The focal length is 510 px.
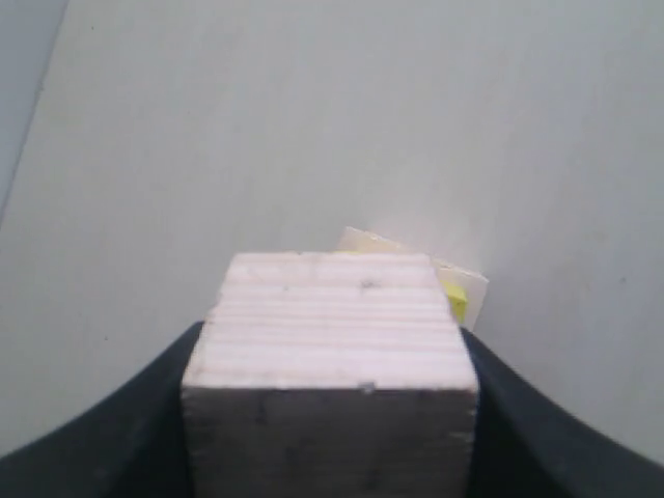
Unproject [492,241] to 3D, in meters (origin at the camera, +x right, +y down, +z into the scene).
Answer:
(0.106, 0.010, 0.334)

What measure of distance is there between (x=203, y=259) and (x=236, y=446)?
0.322 meters

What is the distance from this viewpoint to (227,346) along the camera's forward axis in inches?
3.51

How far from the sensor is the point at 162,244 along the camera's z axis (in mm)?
390

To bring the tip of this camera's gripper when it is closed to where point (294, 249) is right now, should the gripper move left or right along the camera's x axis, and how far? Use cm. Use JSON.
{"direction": "left", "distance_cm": 2.7}

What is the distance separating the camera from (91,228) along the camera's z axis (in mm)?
405

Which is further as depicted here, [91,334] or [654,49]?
[91,334]

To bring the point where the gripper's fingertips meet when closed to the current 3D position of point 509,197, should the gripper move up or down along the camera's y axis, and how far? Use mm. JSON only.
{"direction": "up", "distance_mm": 50}

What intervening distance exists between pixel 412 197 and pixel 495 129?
7.0 centimetres

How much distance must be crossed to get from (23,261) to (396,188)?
0.308 meters

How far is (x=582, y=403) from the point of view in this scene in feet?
1.037

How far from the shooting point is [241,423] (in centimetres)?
8.2

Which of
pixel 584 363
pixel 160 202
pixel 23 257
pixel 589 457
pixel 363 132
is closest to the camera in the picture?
pixel 589 457

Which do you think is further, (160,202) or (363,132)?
(160,202)

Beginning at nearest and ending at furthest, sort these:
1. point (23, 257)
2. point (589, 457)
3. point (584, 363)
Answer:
1. point (589, 457)
2. point (584, 363)
3. point (23, 257)

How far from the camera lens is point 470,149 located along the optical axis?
34.0 centimetres

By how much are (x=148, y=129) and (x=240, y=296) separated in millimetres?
330

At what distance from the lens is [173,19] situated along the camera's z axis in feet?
1.306

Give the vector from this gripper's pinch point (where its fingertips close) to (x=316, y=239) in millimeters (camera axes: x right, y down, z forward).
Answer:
(-11, -22, 242)

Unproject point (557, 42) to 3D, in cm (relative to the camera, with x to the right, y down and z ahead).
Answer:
(14.6, -11.8, 33.1)

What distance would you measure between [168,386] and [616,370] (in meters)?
0.311

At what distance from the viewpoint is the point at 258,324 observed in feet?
0.312

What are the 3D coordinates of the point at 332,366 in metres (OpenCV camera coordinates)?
(0.000, 0.023, 0.084)

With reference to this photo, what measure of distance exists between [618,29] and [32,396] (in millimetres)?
499

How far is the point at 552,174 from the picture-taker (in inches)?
12.89

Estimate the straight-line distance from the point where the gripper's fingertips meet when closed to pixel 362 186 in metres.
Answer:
0.245

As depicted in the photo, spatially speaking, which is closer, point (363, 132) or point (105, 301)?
point (363, 132)
